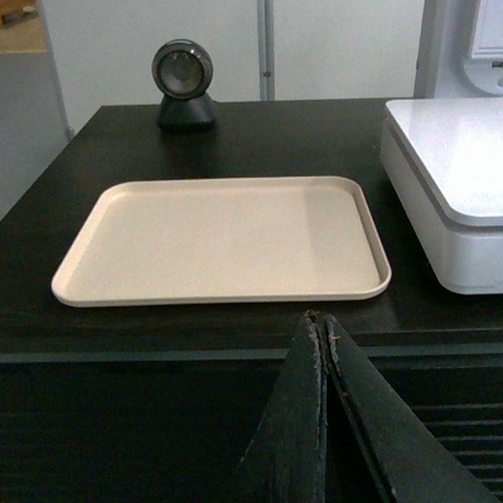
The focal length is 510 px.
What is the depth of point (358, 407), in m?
0.073
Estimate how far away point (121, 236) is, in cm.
53.3
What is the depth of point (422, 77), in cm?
71.8
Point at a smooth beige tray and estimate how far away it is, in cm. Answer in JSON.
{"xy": [266, 238], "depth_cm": 52.0}
